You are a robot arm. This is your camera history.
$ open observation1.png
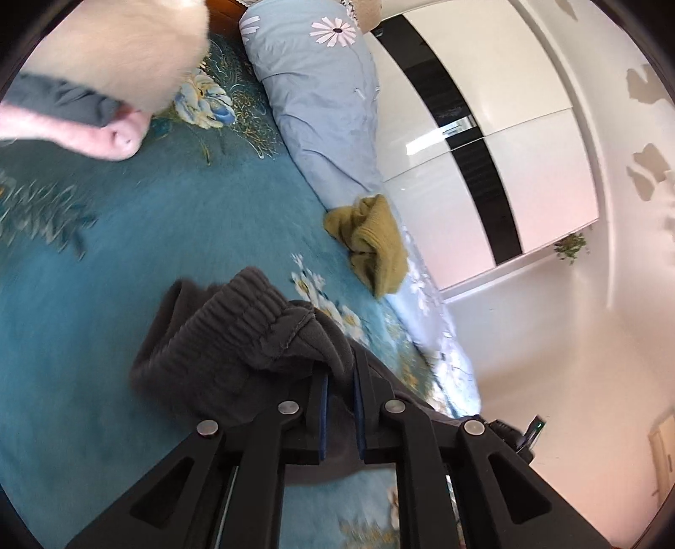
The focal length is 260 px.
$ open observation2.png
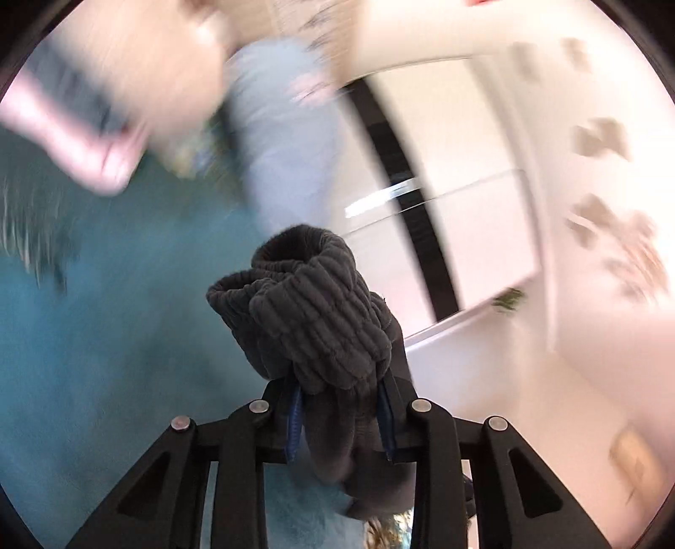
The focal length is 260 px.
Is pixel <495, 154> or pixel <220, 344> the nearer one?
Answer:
pixel <220, 344>
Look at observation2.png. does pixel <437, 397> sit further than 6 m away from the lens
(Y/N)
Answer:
N
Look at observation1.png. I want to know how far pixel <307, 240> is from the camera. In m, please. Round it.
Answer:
0.48 m
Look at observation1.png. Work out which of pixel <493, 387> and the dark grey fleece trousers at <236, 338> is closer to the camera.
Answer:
the dark grey fleece trousers at <236, 338>
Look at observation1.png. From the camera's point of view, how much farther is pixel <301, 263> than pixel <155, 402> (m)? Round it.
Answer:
0.28 m
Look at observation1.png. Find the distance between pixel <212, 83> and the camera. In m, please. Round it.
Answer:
0.37 m
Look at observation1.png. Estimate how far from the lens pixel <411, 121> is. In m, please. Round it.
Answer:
1.42 m
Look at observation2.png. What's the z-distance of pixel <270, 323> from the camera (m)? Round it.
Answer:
0.09 m
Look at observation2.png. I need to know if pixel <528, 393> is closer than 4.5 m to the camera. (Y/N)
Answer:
Y
